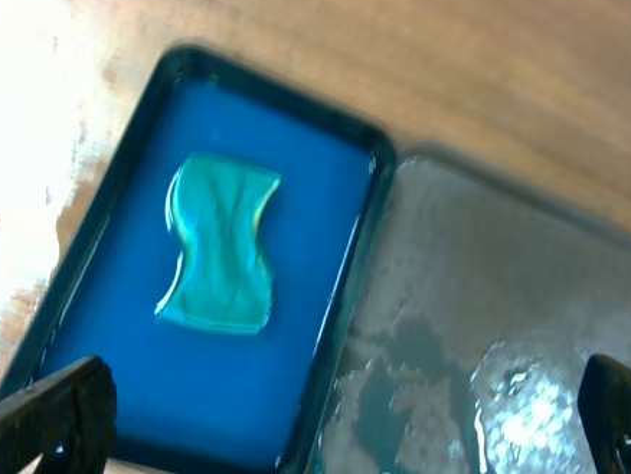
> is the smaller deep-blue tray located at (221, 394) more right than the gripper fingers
no
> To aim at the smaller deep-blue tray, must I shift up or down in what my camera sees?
down
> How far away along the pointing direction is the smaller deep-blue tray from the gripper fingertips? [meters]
0.165
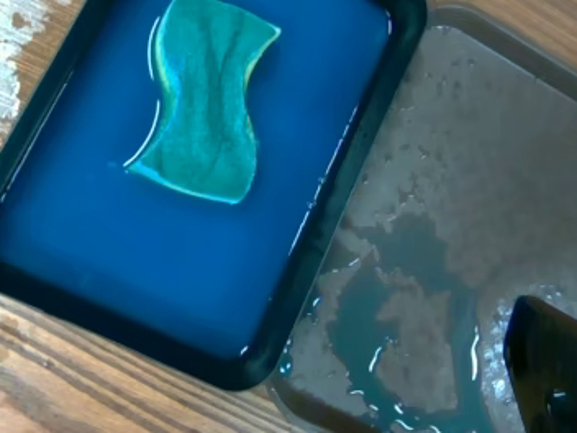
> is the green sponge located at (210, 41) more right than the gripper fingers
no
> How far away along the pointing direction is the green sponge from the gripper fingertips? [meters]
0.231
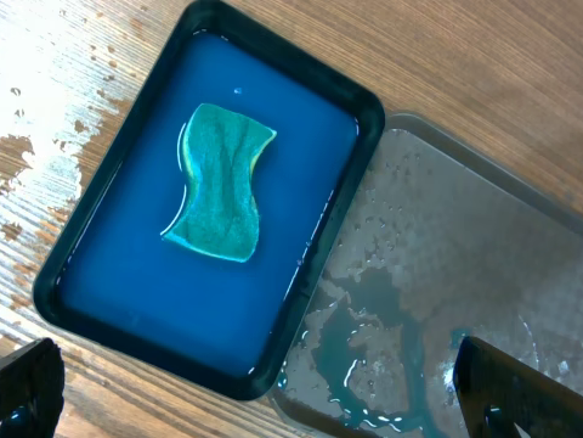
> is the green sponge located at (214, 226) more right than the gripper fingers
no
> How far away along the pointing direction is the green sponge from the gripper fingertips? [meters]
0.198
